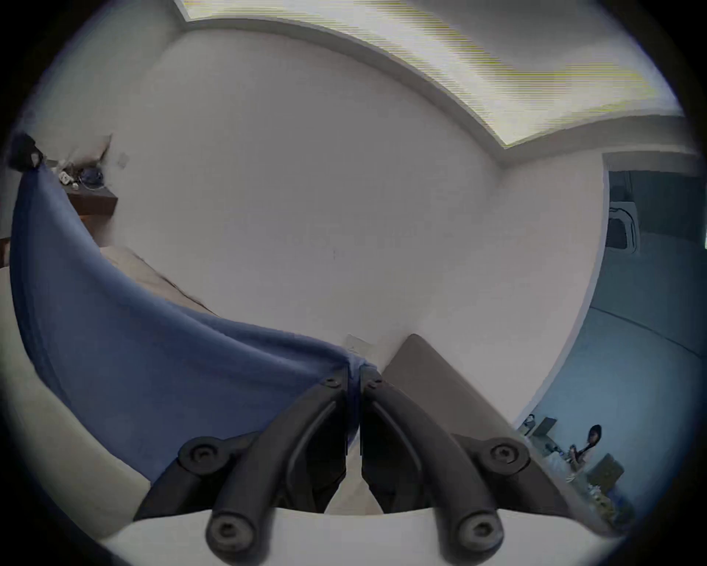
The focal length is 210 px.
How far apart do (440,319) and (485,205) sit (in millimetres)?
837

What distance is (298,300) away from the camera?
1.103 meters

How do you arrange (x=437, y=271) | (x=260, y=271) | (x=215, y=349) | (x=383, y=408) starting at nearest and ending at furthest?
(x=383, y=408) < (x=215, y=349) < (x=260, y=271) < (x=437, y=271)

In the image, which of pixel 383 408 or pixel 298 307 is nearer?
pixel 383 408

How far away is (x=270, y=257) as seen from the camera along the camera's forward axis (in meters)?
1.041

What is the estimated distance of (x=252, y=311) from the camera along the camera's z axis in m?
1.074

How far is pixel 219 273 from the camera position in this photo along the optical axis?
39.73 inches

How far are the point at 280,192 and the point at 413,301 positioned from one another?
96.8cm

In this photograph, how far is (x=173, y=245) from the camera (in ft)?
3.044

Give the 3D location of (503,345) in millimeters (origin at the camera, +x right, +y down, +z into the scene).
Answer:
(610, 249, 686)

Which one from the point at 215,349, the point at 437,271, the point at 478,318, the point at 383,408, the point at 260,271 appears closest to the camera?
the point at 383,408

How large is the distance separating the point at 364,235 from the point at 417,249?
0.316m

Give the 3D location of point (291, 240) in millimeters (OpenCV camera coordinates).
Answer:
(-322, -224, 1044)

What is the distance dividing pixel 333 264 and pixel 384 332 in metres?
0.503

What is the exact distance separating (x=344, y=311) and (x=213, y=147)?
1.243 metres

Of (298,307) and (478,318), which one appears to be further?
(298,307)

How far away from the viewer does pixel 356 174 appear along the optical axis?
1.032m

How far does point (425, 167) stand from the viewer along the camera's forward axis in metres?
1.079

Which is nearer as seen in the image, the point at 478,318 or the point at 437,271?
the point at 478,318

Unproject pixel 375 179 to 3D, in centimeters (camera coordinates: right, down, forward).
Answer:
(12.2, -57.0, 105.3)

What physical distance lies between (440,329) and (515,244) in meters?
0.619

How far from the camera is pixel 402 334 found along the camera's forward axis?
1.238m

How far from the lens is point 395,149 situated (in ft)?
3.396
